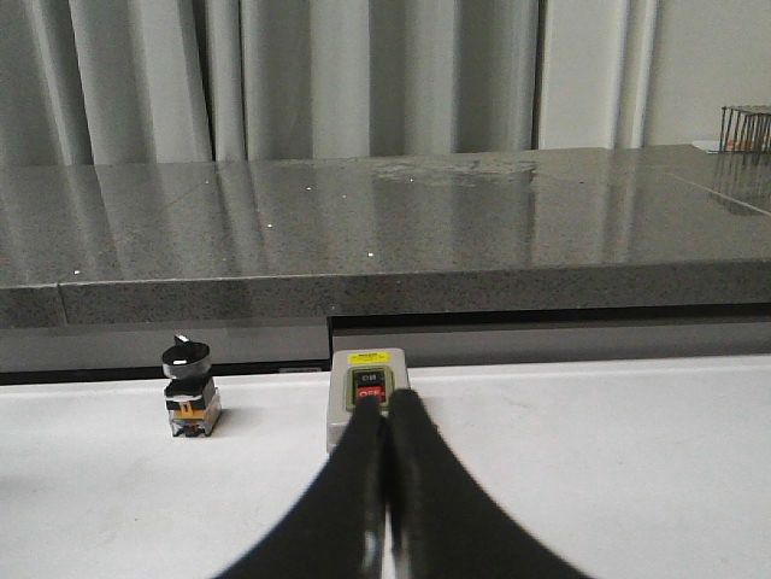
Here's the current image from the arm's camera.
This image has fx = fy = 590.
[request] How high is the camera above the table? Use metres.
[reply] The camera is at 0.271 m.
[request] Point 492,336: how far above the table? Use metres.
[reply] It's 0.026 m up.
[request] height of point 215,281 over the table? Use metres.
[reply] It's 0.092 m up.
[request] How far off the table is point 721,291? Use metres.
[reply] Its height is 0.072 m.
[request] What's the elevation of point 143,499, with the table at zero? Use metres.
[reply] Its height is 0.000 m.
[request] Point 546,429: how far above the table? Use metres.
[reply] Its height is 0.000 m.
